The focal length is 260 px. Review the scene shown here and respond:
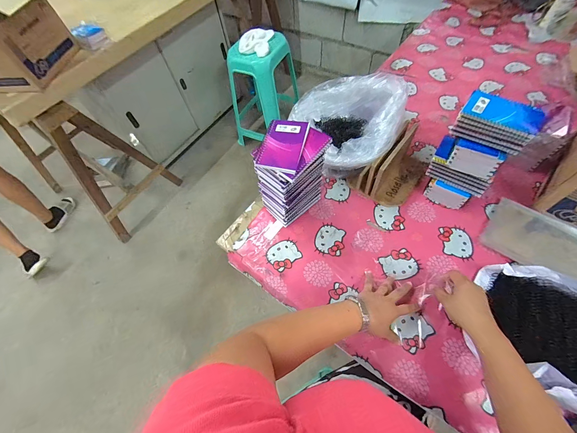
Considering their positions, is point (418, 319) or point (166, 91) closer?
point (418, 319)

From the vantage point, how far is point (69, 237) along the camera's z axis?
65.08 inches

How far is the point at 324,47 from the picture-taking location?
1857 mm

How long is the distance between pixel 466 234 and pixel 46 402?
1852mm

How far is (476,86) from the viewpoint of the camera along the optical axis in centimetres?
86.4

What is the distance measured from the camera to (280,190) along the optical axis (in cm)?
53.7

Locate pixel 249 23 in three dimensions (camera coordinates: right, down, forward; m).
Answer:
(-0.272, -1.336, 1.773)

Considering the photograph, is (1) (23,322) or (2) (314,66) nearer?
(1) (23,322)

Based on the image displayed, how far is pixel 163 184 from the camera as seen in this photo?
5.250ft

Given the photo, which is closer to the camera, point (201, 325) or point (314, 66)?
point (201, 325)

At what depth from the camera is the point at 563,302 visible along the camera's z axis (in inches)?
19.16

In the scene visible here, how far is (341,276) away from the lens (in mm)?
605

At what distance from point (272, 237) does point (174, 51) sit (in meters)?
1.366

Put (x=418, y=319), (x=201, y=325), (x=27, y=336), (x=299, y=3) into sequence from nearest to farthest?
(x=418, y=319) < (x=201, y=325) < (x=27, y=336) < (x=299, y=3)

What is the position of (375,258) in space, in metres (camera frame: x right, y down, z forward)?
(0.209, 0.101, 0.618)

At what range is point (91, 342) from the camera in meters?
1.286

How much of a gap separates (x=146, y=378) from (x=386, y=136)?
4.554ft

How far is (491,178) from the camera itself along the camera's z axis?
22.30 inches

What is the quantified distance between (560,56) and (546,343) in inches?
38.15

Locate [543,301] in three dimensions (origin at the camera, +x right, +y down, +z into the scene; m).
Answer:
(0.496, 0.165, 0.500)

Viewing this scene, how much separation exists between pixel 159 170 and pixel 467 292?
62.78 inches

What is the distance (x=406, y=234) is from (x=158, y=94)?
5.049 feet

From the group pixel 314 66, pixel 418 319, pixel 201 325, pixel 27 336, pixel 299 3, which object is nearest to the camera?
pixel 418 319
